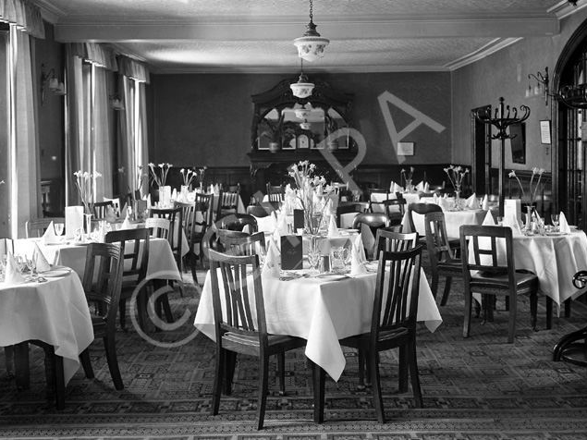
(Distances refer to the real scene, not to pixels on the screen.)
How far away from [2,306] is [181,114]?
12492 millimetres

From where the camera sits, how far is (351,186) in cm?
1618

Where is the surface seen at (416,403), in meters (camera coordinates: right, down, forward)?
(0.76, 1.13, 4.60)

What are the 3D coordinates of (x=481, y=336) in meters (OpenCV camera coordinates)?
(1.61, 1.00, 6.40)

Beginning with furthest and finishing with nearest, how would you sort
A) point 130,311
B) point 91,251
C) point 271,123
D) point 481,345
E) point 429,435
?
point 271,123 > point 130,311 > point 481,345 > point 91,251 > point 429,435

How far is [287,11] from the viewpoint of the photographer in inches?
394

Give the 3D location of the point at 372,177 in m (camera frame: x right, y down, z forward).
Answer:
(1.76, -0.93, 16.51)

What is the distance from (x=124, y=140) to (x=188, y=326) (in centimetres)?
708

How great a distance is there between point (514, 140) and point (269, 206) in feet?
14.4

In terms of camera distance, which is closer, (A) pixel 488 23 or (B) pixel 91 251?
(B) pixel 91 251

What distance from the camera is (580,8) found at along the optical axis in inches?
366

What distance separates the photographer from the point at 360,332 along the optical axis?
14.8 feet

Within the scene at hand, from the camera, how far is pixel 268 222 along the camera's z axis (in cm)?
783

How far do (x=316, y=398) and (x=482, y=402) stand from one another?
1.12 meters

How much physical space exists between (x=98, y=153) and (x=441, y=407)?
8.35 metres

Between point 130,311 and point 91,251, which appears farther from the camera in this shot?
point 130,311

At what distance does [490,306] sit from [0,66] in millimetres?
5919

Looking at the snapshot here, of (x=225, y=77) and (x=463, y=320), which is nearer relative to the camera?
(x=463, y=320)

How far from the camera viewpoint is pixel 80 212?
693 centimetres

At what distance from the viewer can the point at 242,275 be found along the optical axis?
4.26m

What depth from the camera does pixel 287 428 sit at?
4297 mm

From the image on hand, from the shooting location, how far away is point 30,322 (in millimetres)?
4473

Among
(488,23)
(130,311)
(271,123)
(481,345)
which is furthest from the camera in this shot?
(271,123)
